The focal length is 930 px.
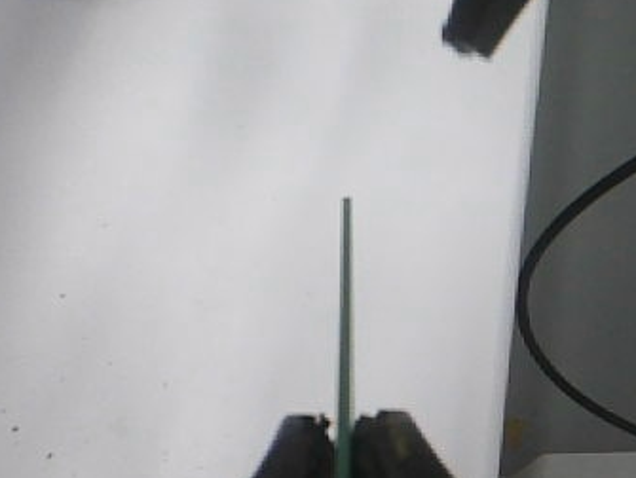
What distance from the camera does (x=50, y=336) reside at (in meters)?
0.315

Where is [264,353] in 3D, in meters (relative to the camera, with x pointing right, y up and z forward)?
(-0.019, -0.041, 0.330)

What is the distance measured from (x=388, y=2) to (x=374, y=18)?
0.038 ft

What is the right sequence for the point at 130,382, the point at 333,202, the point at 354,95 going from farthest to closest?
the point at 354,95 > the point at 333,202 > the point at 130,382

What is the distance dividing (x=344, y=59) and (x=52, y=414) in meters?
0.189

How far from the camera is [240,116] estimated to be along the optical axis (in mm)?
373

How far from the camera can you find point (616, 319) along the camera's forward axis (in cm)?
126.5

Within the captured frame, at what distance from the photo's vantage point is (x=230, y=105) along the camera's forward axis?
1.227 ft

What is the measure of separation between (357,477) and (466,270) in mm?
259

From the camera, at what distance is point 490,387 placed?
1.126ft

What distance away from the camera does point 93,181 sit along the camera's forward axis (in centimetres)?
34.5

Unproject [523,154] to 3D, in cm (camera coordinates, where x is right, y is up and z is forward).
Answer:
(8.8, 3.6, 39.6)

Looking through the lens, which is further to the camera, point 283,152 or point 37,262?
point 283,152

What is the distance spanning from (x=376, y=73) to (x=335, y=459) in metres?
0.298

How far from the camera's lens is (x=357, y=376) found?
1.095 feet

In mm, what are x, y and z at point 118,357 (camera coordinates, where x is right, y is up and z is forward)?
(-68, -40, 318)

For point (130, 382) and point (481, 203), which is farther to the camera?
point (481, 203)

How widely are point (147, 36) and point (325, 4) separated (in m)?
0.080

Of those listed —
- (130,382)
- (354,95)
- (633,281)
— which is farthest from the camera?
(633,281)

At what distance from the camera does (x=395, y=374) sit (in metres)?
0.338

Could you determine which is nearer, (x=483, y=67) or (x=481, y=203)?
(x=481, y=203)

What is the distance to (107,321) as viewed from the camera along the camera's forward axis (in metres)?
0.322

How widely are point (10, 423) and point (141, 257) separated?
7.3cm
